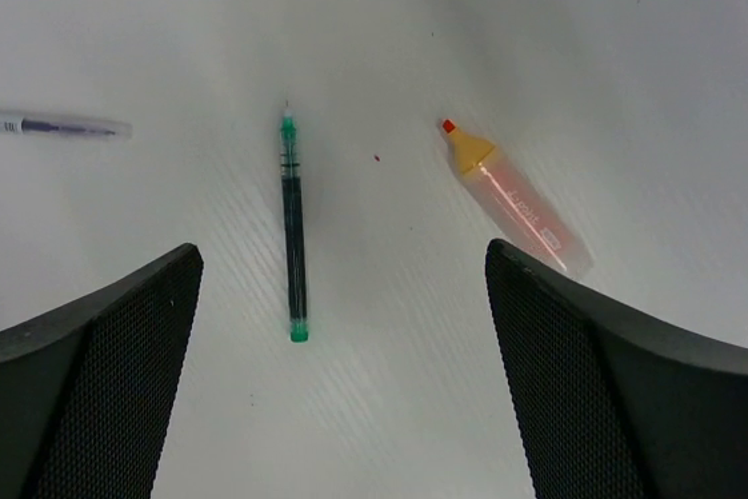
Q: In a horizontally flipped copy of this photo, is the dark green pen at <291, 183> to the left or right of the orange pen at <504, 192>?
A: Right
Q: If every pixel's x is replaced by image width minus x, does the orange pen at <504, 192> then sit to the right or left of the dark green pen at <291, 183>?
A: Left
